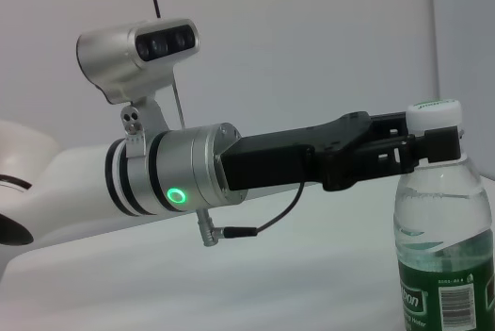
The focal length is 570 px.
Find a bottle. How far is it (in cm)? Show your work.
Location: (441, 218)
Endpoints: (400, 272), (492, 262)
Span in pixels = sqrt((492 - 400)**2 + (272 - 262)**2) = 93 px
Actual span ~ 5.5 cm
Depth = focal length * actual span / span in pixels = 570 * 5.5 / 93 = 33.7 cm
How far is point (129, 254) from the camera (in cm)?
66.0
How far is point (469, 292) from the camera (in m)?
0.342
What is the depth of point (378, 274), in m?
0.532
